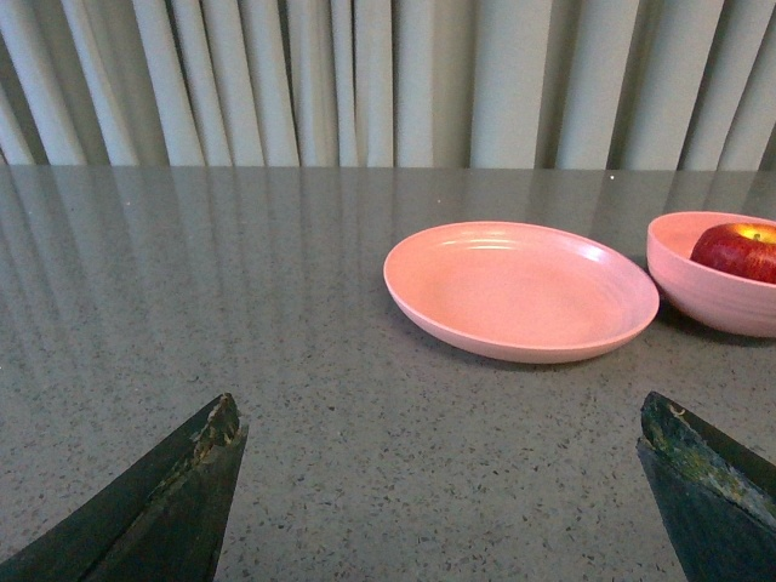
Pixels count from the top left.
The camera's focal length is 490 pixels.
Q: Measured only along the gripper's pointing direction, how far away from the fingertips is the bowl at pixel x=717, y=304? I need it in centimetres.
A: Around 18.4 cm forward.
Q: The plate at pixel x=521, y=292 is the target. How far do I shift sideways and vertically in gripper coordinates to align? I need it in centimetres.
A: You'd move 9.6 cm right and 11.4 cm down.
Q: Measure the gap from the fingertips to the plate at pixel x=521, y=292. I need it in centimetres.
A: 29.0 cm from the fingertips.
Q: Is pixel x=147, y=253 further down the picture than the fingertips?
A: No.
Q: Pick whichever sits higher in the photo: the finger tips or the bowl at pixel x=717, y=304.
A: In the photo, the bowl at pixel x=717, y=304 appears higher than the finger tips.
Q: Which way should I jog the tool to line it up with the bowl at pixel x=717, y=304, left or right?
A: From what I can see, right.
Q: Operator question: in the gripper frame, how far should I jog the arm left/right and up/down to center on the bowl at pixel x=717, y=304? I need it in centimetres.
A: Go 20.1 cm right and 8.7 cm down.
